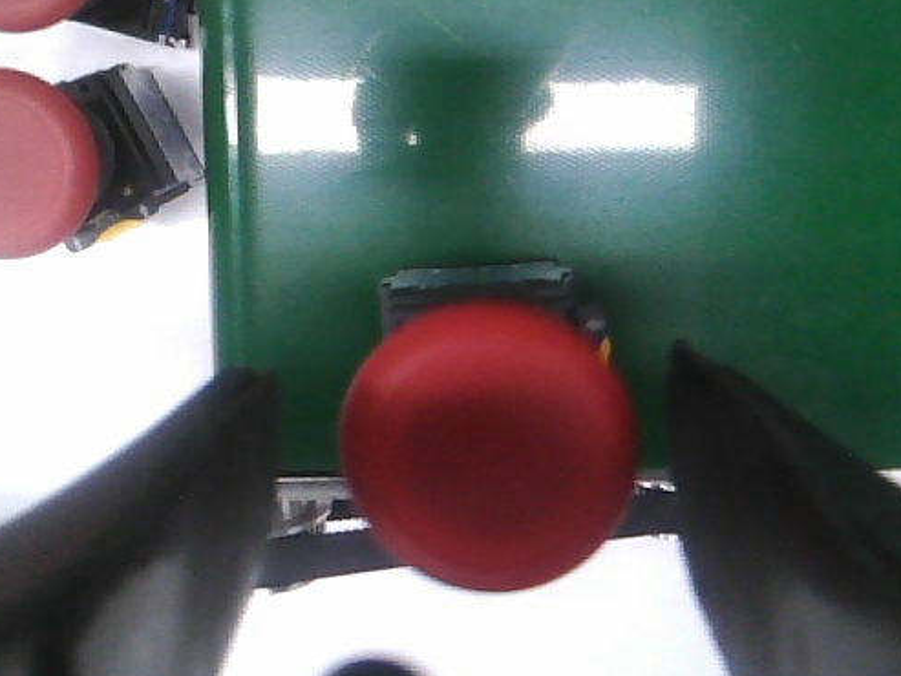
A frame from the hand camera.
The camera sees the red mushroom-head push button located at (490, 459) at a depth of 126 millimetres.
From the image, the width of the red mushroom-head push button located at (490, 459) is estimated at 43 millimetres.
